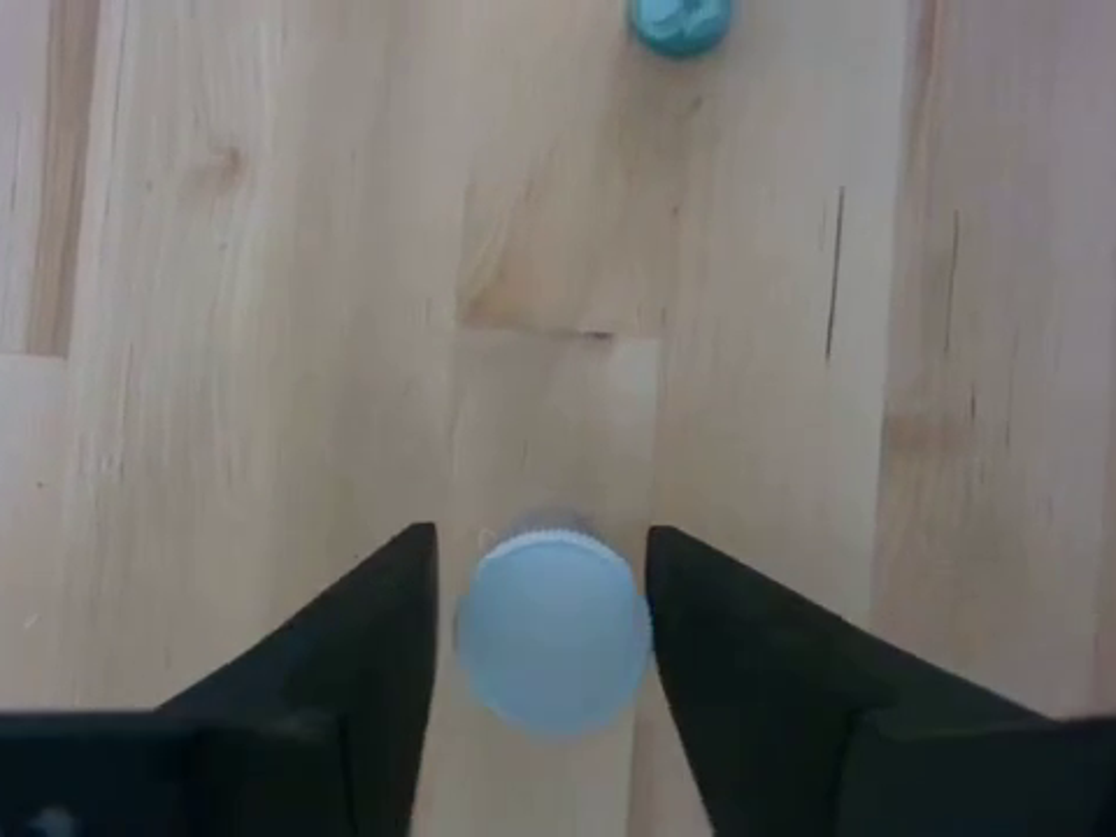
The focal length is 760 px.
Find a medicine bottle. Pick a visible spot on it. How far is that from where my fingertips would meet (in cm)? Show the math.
Where the fingertips would meet: at (546, 557), depth ≈ 11.0 cm
Medicine bottle: at (552, 633), depth ≈ 9.7 cm
Forward = object depth - fingertip depth = 9.7 - 11.0 = -1.3 cm
Right of the fingertips ≈ 0.0 cm
Down from the fingertips ≈ 0.8 cm
Straight-line distance = √(forward² + right² + down²) = √((-1.3)² + 0.0² + 0.8²) = 1.5 cm
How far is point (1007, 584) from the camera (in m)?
0.150
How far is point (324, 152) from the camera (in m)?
0.164
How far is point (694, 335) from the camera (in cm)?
15.6
